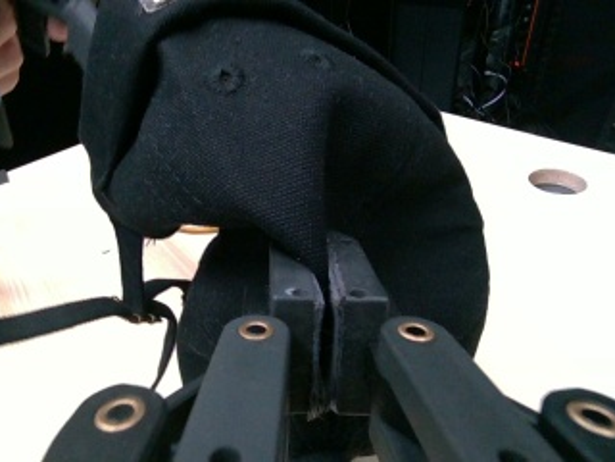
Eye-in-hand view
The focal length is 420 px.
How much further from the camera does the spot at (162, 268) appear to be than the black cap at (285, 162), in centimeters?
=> approximately 29.1 centimetres
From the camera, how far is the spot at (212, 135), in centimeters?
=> approximately 8.3 centimetres
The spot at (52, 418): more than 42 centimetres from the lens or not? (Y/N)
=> N
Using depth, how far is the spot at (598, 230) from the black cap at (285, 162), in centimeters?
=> approximately 37.2 centimetres
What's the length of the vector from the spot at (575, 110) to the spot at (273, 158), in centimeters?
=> approximately 172.2 centimetres
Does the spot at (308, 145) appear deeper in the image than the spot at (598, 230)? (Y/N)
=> N
